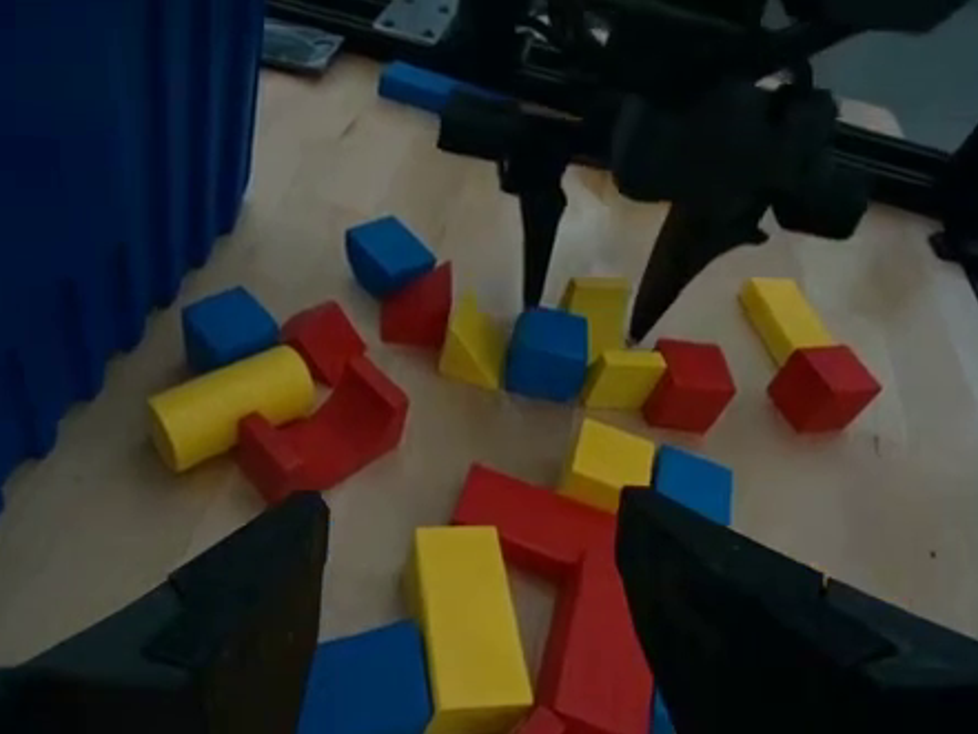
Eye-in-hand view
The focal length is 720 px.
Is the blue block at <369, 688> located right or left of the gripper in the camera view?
left
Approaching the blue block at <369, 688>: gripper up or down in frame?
down
